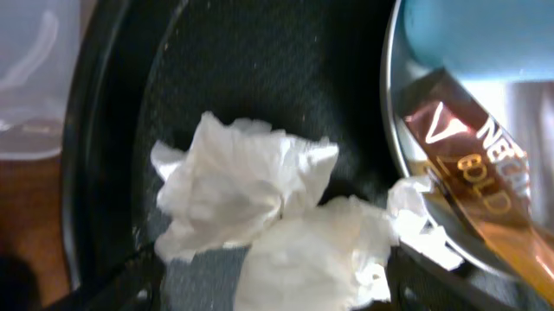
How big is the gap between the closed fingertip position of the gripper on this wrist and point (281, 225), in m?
0.010

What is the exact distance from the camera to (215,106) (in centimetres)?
11.7

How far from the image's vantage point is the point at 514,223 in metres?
0.106

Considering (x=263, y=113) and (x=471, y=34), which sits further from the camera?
(x=263, y=113)

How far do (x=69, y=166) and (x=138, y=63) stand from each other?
0.142ft

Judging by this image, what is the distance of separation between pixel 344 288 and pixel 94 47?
0.111 m

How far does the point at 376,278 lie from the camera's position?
90 millimetres

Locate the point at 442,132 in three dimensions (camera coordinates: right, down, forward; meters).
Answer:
(0.061, -0.009, 0.104)

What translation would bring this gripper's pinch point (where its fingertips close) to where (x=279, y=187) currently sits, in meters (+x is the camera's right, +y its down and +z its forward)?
(0.001, -0.023, -0.002)

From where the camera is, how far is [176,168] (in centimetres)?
9.4

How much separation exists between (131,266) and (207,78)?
0.243 feet

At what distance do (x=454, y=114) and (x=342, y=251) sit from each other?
65mm

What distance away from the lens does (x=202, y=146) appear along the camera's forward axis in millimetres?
93

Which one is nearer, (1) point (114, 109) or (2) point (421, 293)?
(2) point (421, 293)

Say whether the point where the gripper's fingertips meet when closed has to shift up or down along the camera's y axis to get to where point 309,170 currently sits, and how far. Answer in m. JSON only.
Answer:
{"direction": "up", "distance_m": 0.029}

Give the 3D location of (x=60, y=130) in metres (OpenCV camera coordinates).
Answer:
(-0.082, -0.010, 0.105)

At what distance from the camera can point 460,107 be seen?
0.104 meters

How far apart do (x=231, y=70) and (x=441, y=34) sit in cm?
8.0

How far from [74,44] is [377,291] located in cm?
13.7

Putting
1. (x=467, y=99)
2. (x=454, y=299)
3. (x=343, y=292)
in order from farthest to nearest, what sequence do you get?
(x=467, y=99) → (x=343, y=292) → (x=454, y=299)

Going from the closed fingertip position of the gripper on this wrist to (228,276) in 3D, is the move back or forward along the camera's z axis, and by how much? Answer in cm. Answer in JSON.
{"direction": "forward", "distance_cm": 2.9}

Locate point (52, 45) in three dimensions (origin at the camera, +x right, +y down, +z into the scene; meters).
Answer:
(-0.082, -0.041, 0.102)

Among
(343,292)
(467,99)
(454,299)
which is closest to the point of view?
(454,299)

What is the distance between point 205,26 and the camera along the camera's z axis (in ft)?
0.368

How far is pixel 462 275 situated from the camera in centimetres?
14.5

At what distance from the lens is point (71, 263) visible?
0.314 feet
